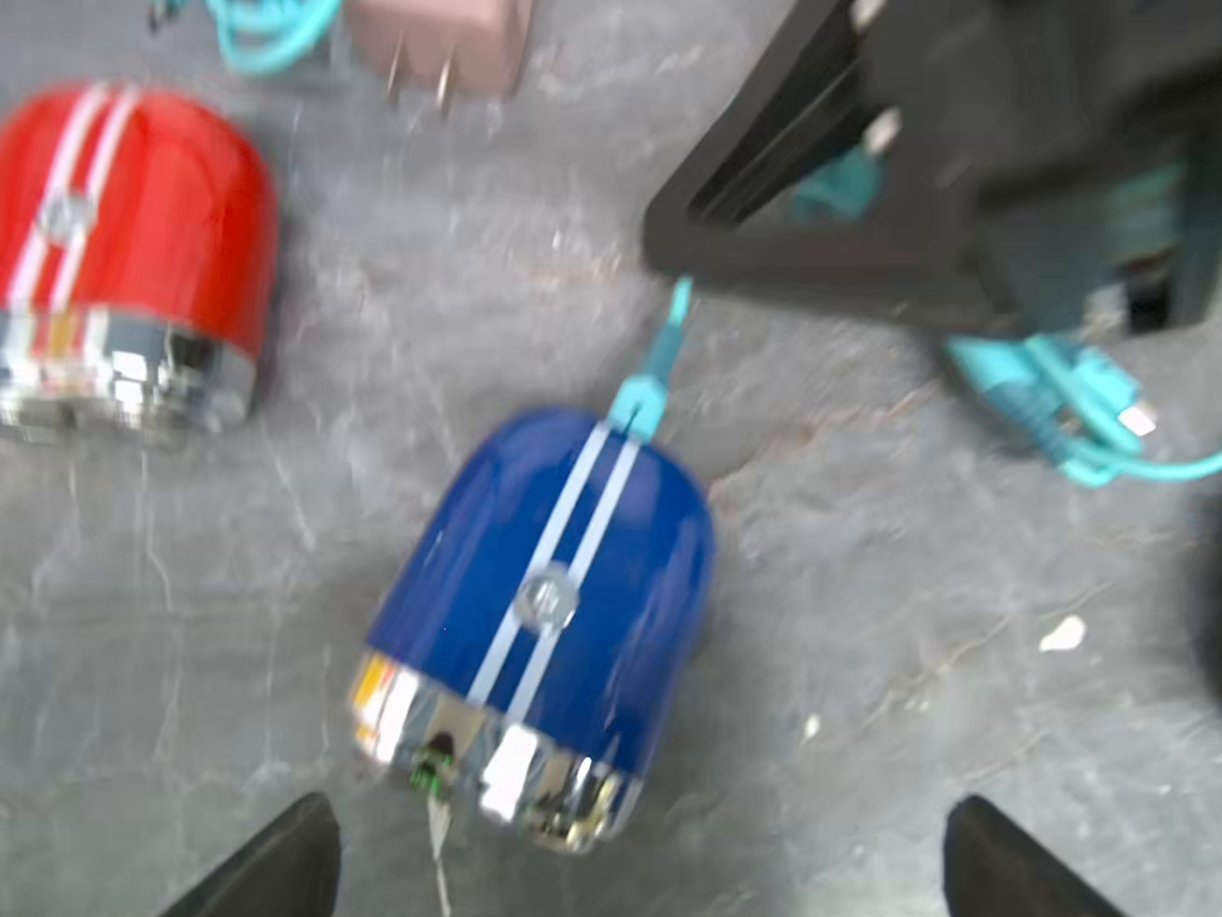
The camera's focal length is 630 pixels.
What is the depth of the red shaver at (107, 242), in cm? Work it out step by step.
Actual size: about 6.9 cm
Endpoints: (74, 426), (137, 84)
Apparent size = sqrt((137 - 74)^2 + (426 - 84)^2) = 348 px
Depth = focal length * actual size / apparent size = 630 * 6.9 / 348 = 12.5 cm
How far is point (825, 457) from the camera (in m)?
0.154
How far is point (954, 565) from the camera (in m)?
0.150
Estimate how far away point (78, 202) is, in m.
0.120
